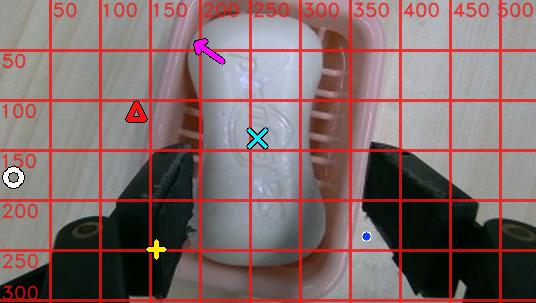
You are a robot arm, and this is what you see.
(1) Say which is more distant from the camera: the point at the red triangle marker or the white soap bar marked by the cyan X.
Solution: The point at the red triangle marker lies farther out.
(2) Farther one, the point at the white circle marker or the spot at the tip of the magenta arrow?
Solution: It would be the point at the white circle marker.
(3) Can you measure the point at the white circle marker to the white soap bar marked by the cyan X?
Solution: Straight line: 126 mm.
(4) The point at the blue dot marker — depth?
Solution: About 159 mm from the camera.
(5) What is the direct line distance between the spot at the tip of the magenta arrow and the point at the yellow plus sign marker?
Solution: 78 mm
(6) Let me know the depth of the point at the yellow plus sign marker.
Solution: 69 mm from the camera.
